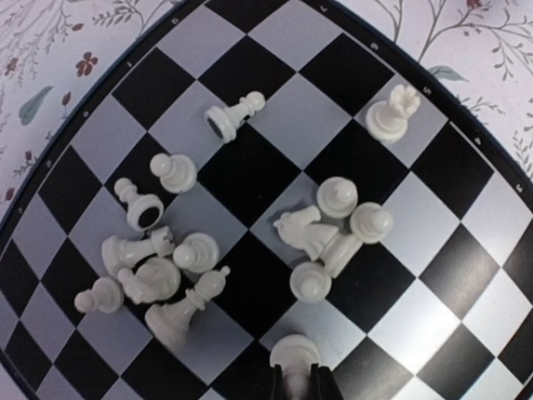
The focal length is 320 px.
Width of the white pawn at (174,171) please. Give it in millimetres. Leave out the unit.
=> 15
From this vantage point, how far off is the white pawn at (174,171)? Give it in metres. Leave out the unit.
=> 0.114
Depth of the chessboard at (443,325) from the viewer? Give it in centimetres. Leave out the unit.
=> 12.3
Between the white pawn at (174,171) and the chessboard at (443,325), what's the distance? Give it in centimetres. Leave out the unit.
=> 12.8
